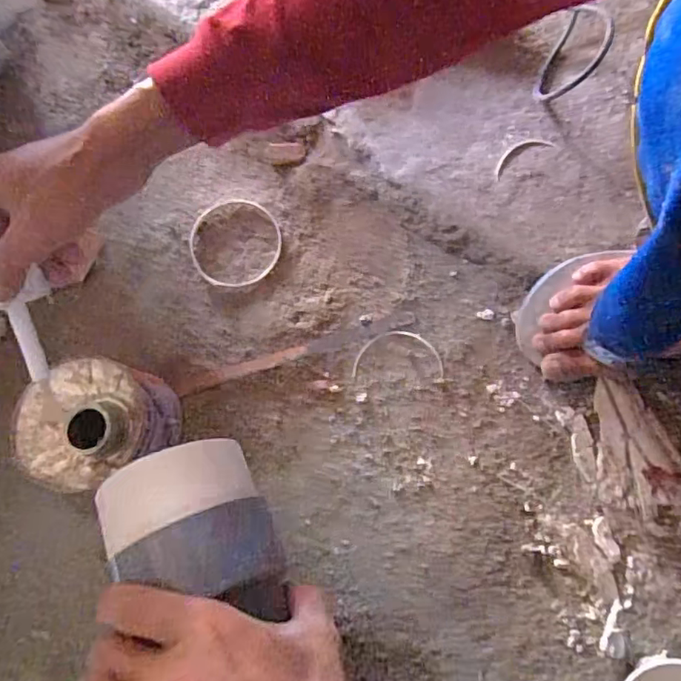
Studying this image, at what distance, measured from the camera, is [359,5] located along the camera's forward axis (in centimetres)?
29.3

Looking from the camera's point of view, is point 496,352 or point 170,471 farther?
point 496,352

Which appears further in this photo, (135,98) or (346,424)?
(346,424)

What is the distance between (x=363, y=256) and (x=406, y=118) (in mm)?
144

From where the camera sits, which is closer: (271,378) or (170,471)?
(170,471)

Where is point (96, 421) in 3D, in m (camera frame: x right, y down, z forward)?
(-0.177, 0.056, 0.436)

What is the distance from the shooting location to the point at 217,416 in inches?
21.21

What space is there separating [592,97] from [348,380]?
379 mm

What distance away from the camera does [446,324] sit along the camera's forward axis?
21.44 inches

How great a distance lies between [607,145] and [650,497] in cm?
33.5

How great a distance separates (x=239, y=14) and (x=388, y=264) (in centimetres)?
29.4

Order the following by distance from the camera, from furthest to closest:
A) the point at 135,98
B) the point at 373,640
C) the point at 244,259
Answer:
1. the point at 244,259
2. the point at 373,640
3. the point at 135,98

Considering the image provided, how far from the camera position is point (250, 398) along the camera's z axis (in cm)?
54.3

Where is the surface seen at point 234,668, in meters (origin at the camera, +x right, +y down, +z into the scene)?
(-0.044, 0.138, 0.265)

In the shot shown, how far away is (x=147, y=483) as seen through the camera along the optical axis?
336 millimetres

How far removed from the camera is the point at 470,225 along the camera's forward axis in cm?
52.6

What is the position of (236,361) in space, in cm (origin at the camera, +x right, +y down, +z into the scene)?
(-9.8, 1.7, 55.0)

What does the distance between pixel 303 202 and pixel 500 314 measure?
0.747ft

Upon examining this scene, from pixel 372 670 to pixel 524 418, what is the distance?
246 mm

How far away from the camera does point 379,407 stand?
542 millimetres

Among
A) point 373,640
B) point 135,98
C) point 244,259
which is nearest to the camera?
point 135,98

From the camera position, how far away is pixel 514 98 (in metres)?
0.550

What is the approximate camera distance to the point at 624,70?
1.795 feet
